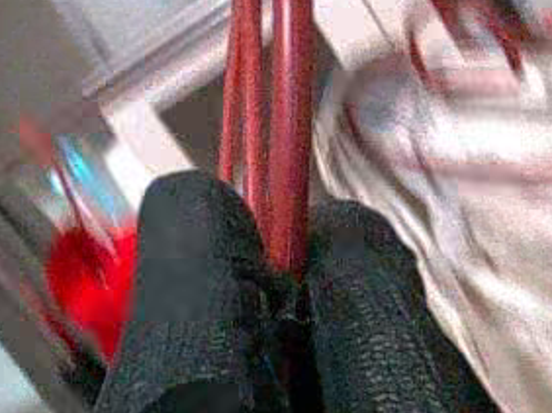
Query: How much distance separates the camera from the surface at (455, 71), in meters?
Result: 0.462
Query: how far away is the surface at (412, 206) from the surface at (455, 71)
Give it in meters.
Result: 0.115
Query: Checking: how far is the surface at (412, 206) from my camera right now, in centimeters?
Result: 54.6
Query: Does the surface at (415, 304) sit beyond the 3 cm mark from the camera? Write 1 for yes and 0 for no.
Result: 1
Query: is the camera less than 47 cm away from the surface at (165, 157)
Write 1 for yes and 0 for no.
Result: 0
